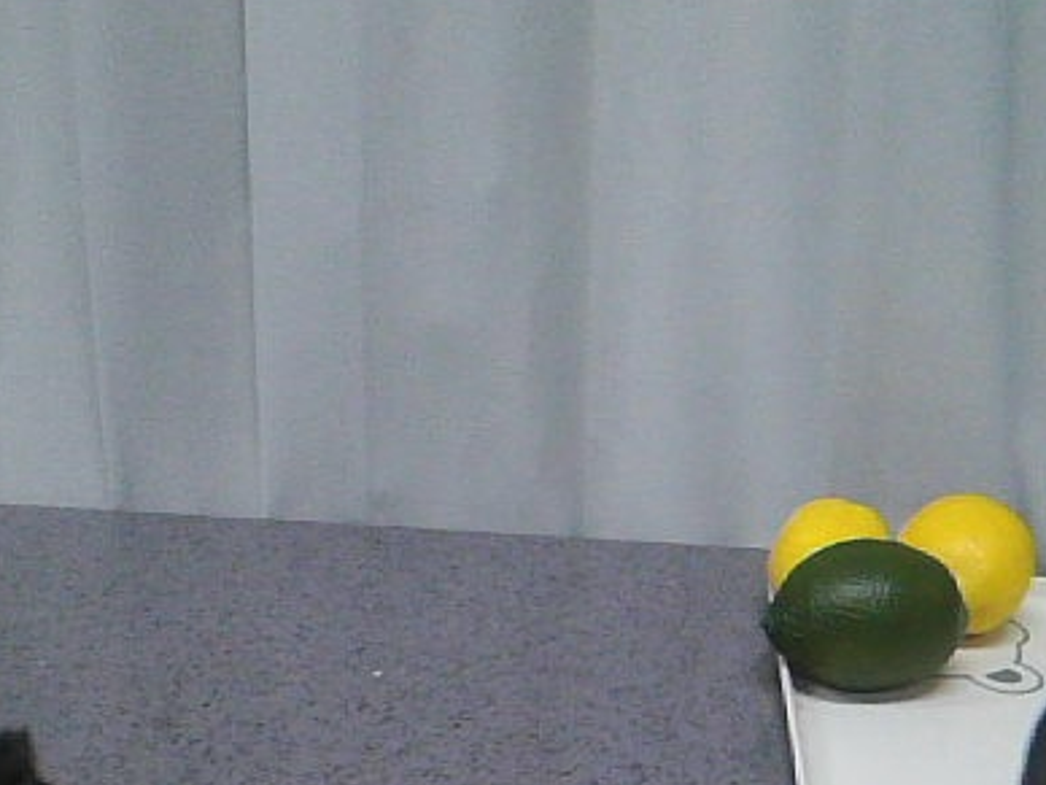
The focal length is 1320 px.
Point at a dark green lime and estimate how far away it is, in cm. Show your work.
Pixel: (866, 619)
Endpoints: (789, 577), (948, 657)
Size in pixels = sqrt((948 - 789)^2 + (657 - 577)^2) = 178 px
Real size: about 7.6 cm
Distance = focal length * real size / size in pixels = 1320 * 7.6 / 178 = 56.4 cm
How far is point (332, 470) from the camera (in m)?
0.76
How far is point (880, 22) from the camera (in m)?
0.65
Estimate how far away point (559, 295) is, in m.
0.71
